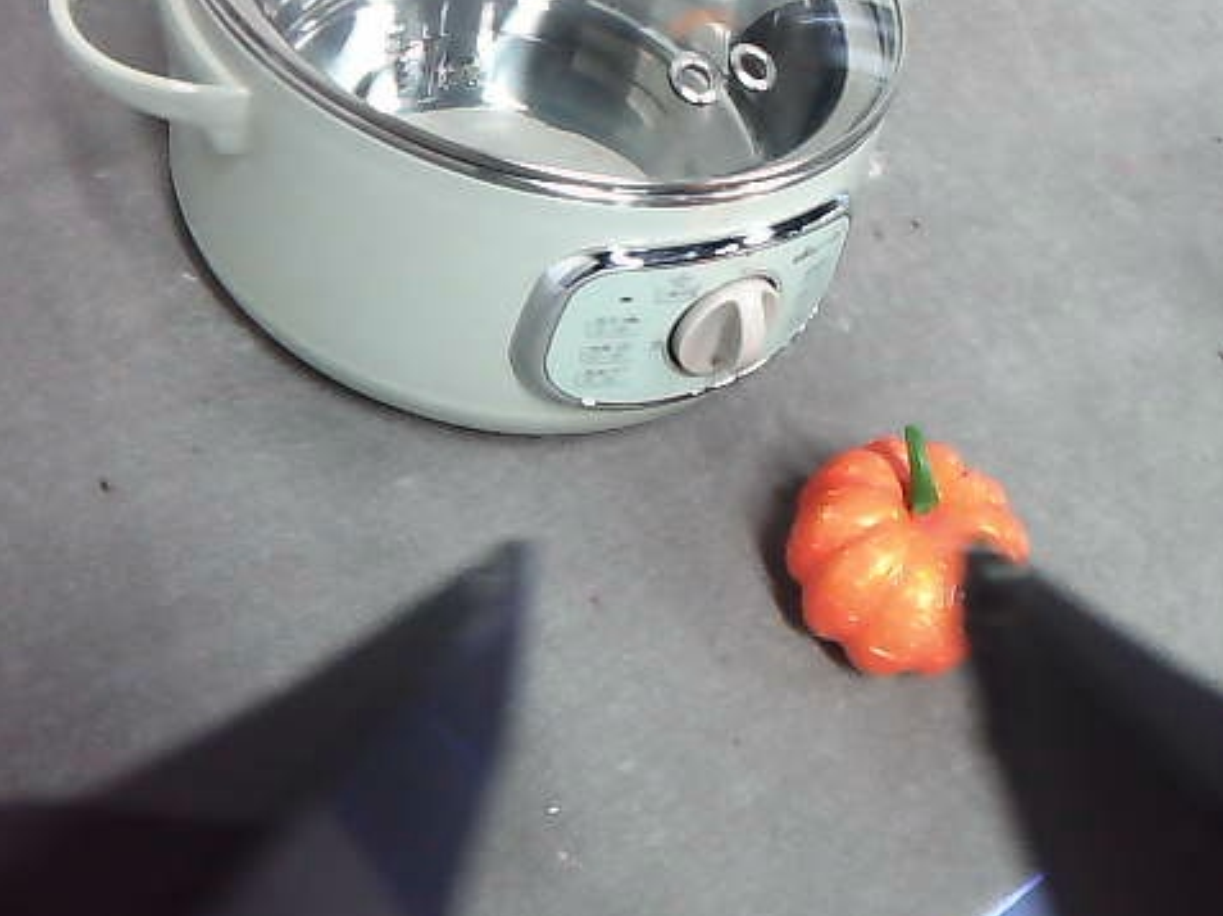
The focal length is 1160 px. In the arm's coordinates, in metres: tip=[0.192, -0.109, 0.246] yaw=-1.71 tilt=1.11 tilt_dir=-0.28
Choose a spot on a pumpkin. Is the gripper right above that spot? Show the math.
Pumpkin: pixel (903, 555)
Going straight down, the gripper lands: below the image
Gap right in the image ≈ 0.109 m
Gap up in the image ≈ 0.134 m
Image right, in the arm's axes = (cos(yaw), sin(yaw)) = (cos(-1.71), sin(-1.71)) = (-0.139, -0.990)
Image up, in the arm's axes = (-sin(yaw), cos(yaw)) = (0.990, -0.139)
Move = gap right × image right + gap up × image up = 0.109 × (-0.139, -0.990) + 0.134 × (0.990, -0.139) = (0.118, -0.127) m
Goal = tip + move = (0.192, -0.109) + (0.118, -0.127) = (0.310, -0.236) m
Distance to move = √(0.118² + (-0.127)²) = 0.173 m
Lined up (within 0.02 m)? 0.173 ≥ 0.02, so no
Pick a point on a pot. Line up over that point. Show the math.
Pot: pixel (475, 214)
Going straight down, the gripper lands: below the image
Gap right in the image ≈ -0.044 m
Gap up in the image ≈ 0.173 m
Image right, in the arm's axes = (cos(yaw), sin(yaw)) = (cos(-1.71), sin(-1.71)) = (-0.139, -0.990)
Image up, in the arm's axes = (-sin(yaw), cos(yaw)) = (0.990, -0.139)
Move = gap right × image right + gap up × image up = -0.044 × (-0.139, -0.990) + 0.173 × (0.990, -0.139) = (0.177, 0.020) m
Goal = tip + move = (0.192, -0.109) + (0.177, 0.020) = (0.369, -0.089) m
Distance to move = √(0.177² + 0.020²) = 0.178 m
Lined up before moving (within 0.02 m)? 0.178 ≥ 0.02, so no
